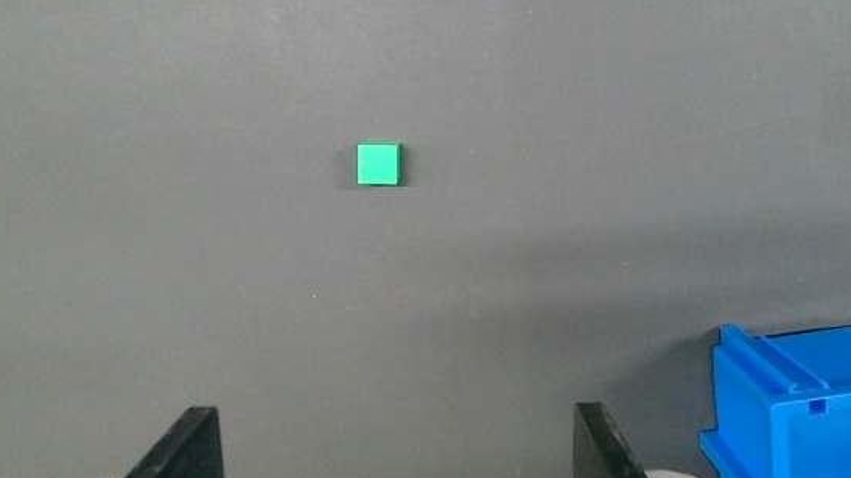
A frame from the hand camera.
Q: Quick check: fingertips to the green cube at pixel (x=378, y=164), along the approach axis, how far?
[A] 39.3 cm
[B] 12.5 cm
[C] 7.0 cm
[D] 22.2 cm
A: [A] 39.3 cm
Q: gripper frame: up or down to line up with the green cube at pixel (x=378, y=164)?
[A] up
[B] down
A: [A] up
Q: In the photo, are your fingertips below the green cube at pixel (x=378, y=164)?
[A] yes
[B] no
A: [A] yes
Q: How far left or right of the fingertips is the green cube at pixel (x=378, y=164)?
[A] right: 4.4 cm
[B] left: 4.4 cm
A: [B] left: 4.4 cm
